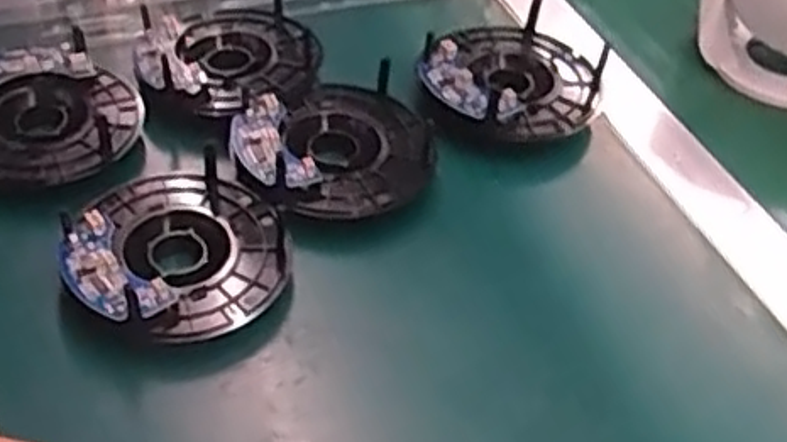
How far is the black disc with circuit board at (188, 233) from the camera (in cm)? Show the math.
Edge pixels: (71, 298), (277, 209)
True span ≈ 10.3 cm
Apparent span = √((277 − 71)² + (298 − 209)²) = 224 px
Focal length ≈ 940 px
Distance from the camera = focal length × true span / apparent span = 940 × 10.3 / 224 = 43.2 cm
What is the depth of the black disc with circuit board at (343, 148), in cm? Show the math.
Edge pixels: (271, 202), (416, 113)
True span ≈ 8.6 cm
Apparent span = √((416 − 271)² + (202 − 113)²) = 170 px
Distance from the camera = focal length × true span / apparent span = 940 × 8.6 / 170 = 47.6 cm
